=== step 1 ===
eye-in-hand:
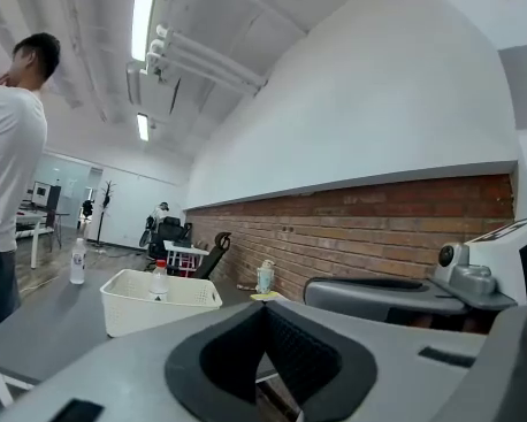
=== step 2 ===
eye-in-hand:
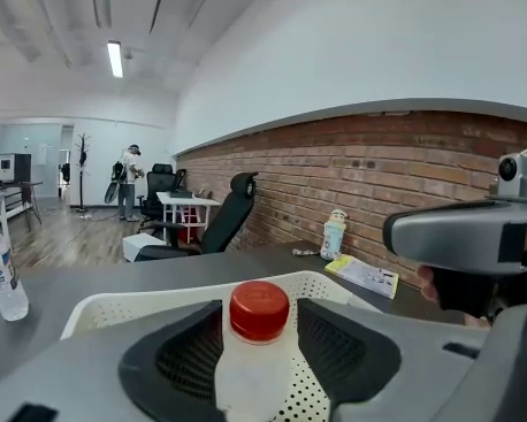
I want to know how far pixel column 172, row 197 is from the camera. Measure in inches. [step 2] 70.6 in.
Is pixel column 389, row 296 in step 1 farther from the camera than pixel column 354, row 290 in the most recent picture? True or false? False.
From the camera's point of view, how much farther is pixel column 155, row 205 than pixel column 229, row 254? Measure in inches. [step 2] 70.4 in.
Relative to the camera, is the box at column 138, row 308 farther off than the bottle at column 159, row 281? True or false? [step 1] False.
